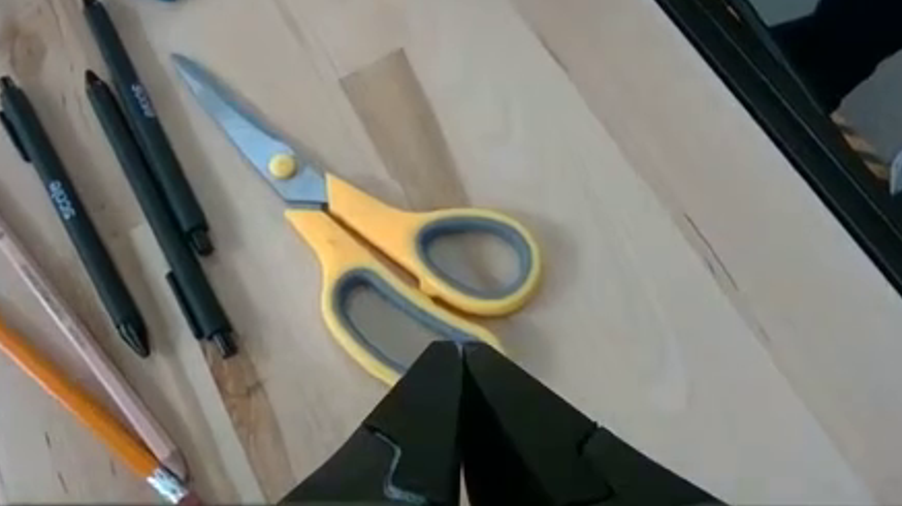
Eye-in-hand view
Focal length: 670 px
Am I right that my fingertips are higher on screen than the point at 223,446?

Yes.

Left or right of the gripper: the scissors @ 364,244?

Left.

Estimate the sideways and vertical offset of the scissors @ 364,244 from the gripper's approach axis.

28 mm left; 26 mm down.

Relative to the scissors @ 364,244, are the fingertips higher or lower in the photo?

Lower.

